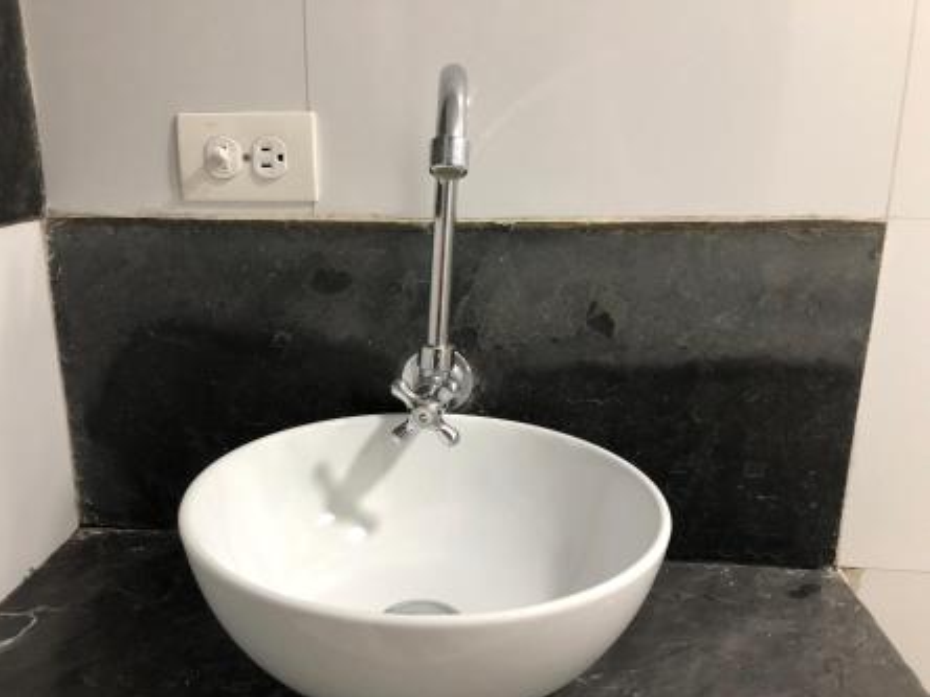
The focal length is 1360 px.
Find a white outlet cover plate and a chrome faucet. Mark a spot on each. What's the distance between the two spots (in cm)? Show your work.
White outlet cover plate: at (246, 137), depth: about 108.2 cm
Chrome faucet: at (438, 354), depth: about 105.7 cm
Difference in the image plane: about 23.2 cm
Depth difference = 108.2 - 105.7 = 2.5 cm
Straight-line distance = sqrt(difference in the image plane^2 + depth difference^2) = sqrt(23.2^2 + 2.5^2) = 23.3 cm
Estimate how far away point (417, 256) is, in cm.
109.6
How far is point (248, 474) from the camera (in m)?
1.04
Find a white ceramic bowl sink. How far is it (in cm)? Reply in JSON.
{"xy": [424, 549], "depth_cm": 108.9}
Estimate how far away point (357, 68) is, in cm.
106.2
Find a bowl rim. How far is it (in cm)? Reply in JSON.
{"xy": [430, 622], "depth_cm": 81.1}
